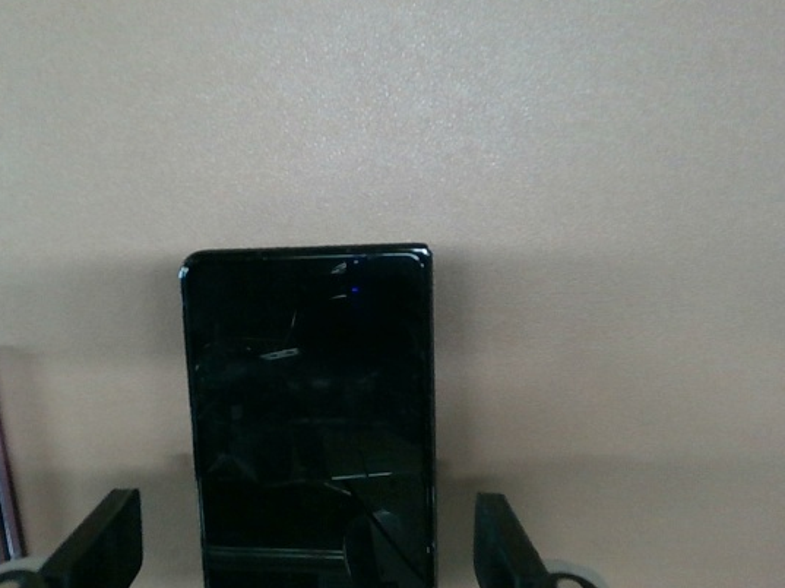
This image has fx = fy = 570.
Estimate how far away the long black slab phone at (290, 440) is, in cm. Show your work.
Real size ≈ 6.9 cm
Endpoints: (193, 442), (434, 439)
Size in the image = √((434 − 193)² + (442 − 439)²) = 241 px
Depth = focal length × real size ÷ size in the image = 570 × 6.9 ÷ 241 = 16.3 cm
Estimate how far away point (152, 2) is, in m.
0.156
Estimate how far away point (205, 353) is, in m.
0.158
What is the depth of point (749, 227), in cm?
16.2
